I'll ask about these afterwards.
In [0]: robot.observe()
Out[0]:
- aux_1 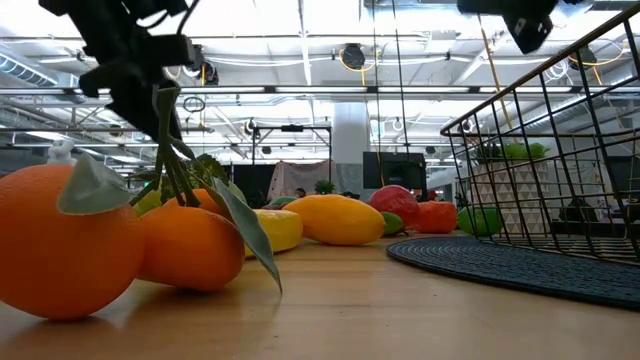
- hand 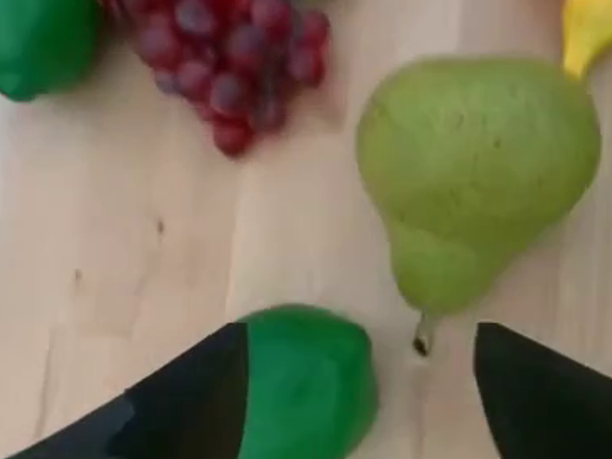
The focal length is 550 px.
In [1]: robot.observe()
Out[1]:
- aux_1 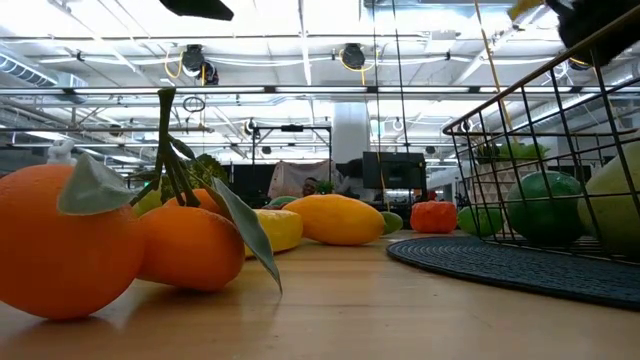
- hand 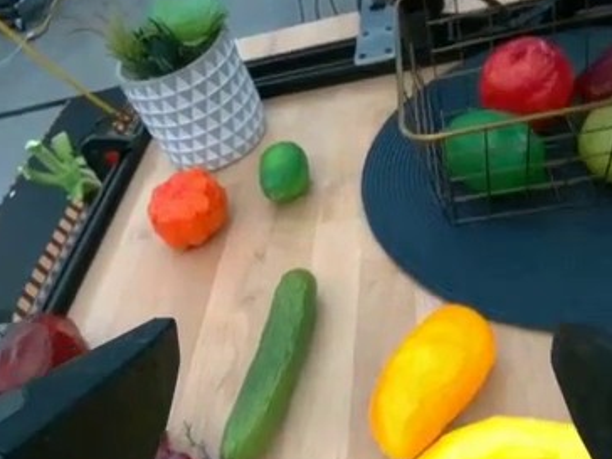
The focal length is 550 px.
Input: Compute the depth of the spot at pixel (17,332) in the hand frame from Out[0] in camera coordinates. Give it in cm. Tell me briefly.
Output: Roughly 28.1 centimeters from the viewpoint.
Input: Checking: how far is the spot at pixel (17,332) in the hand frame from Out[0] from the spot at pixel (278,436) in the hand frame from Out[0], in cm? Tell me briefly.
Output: I get 17.9 centimeters.
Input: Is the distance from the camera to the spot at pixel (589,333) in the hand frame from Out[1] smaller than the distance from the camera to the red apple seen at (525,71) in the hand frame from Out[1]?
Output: Yes
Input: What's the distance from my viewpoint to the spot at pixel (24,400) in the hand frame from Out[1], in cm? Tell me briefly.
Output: I'd estimate 7.1 centimeters.
